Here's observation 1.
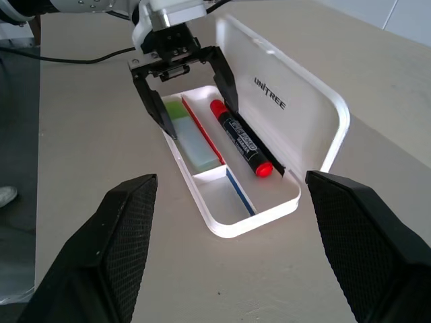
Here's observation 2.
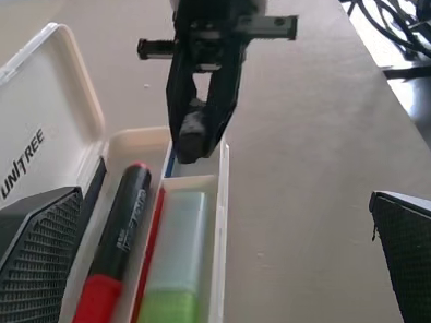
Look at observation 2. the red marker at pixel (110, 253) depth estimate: 8.7 inches
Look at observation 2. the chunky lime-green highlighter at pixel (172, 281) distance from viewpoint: 8.0 inches
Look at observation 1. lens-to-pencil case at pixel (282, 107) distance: 9.4 inches
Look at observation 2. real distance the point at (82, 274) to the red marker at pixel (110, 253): 1.0 inches
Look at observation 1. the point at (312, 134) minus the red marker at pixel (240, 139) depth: -2.5 inches
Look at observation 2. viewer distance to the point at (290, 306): 7.6 inches
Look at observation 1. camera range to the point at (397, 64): 18.1 inches
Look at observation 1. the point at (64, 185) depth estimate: 9.6 inches
